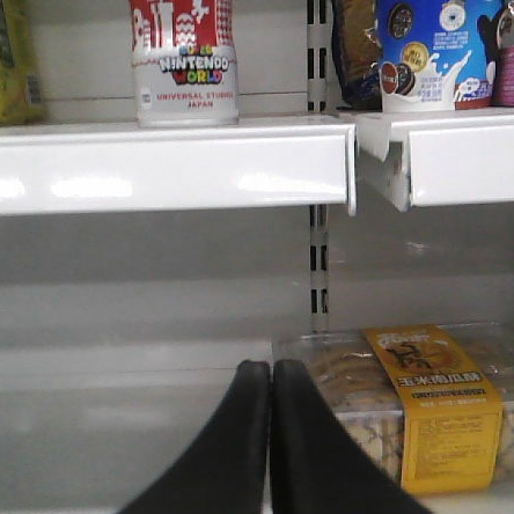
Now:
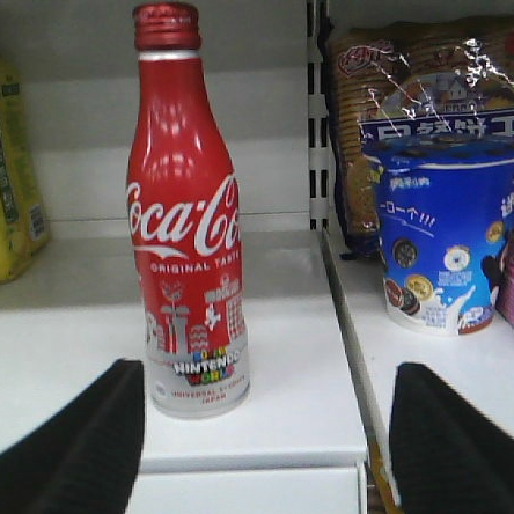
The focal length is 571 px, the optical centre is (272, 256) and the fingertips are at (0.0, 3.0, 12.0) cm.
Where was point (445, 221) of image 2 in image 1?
out of view
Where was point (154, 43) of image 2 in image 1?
out of view
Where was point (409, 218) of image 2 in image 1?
out of view
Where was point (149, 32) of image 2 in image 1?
out of view
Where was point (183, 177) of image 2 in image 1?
out of view
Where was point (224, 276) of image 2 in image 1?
out of view
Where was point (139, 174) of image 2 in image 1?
out of view
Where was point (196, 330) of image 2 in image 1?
[182, 20]
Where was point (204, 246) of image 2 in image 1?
out of view
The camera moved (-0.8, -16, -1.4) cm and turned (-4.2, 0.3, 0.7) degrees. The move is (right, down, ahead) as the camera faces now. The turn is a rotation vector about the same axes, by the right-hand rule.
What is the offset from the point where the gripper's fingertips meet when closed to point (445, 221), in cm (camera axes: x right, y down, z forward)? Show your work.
Same point in image 1: out of view, so can't triangulate
Depth by eye ≈ 31.7 cm
Right of the camera = (x - centre x) × depth / focal length = (445 - 272) × 31.7 / 571 = 9.6 cm
Down from the camera = (y - centre y) × depth / focal length = (221 - 256) × 31.7 / 571 = -1.9 cm
From the fingertips = (right, down, depth) - fingertips = (9.6, -1.9, 31.7) - (0.0, 3.0, 12.0) = (9.6, -4.9, 19.7) cm
Is that point where the fingertips would close? no
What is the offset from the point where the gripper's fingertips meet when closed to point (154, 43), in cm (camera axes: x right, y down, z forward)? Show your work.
Same point in image 1: out of view, so can't triangulate
Depth by eye ≈ 23.5 cm
Right of the camera = (x - centre x) × depth / focal length = (154 - 272) × 23.5 / 571 = -4.9 cm
Down from the camera = (y - centre y) × depth / focal length = (43 - 256) × 23.5 / 571 = -8.8 cm
From the fingertips = (right, down, depth) - fingertips = (-4.9, -8.8, 23.5) - (0.0, 3.0, 12.0) = (-4.9, -11.8, 11.5) cm
Is that point where the fingertips would close? no
